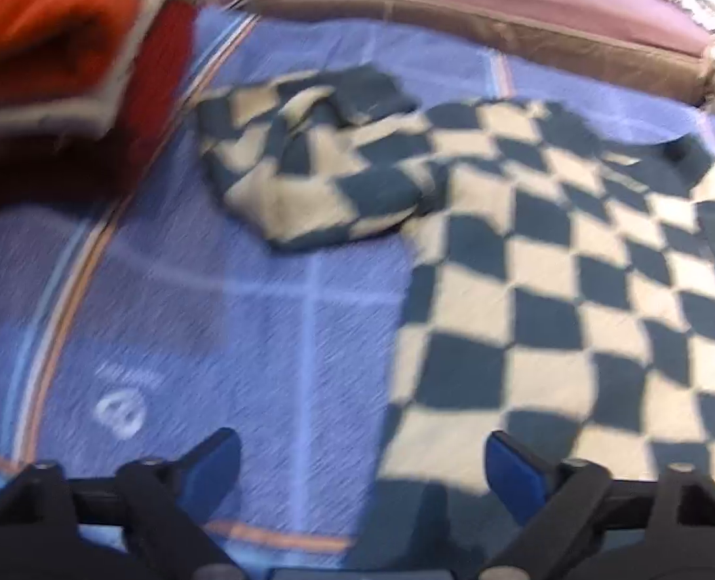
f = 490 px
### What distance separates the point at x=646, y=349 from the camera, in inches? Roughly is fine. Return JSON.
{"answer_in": 11}

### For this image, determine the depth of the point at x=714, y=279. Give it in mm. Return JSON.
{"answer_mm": 333}

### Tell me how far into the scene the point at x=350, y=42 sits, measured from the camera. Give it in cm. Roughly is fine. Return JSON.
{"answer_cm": 51}

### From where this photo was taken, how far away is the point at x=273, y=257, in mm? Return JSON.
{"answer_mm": 320}

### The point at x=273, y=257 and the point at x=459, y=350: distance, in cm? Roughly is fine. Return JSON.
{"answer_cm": 14}

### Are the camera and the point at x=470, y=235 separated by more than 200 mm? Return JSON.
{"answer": true}

